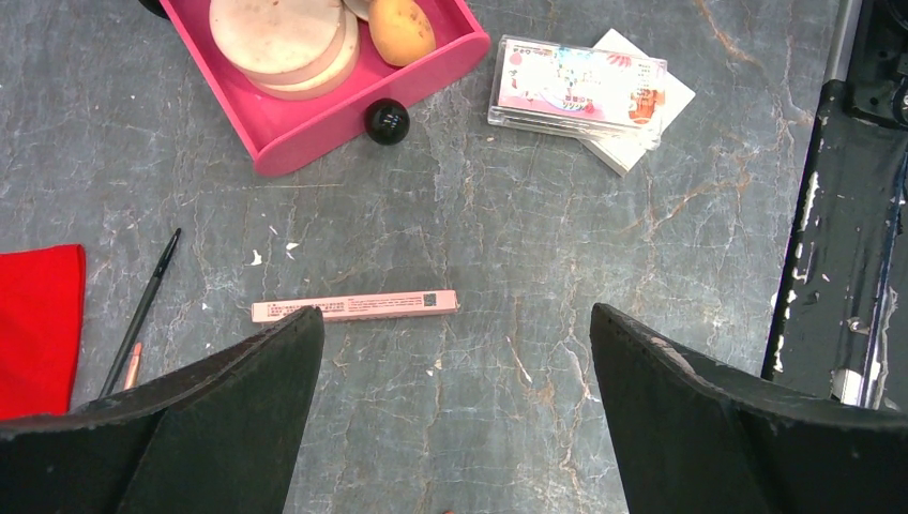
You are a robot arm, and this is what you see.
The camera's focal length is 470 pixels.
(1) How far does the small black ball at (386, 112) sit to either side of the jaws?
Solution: left by 4.6 centimetres
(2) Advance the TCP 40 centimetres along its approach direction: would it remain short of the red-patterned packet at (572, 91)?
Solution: no
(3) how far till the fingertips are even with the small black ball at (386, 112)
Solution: 18.2 centimetres
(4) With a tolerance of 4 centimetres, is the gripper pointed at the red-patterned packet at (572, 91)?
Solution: no
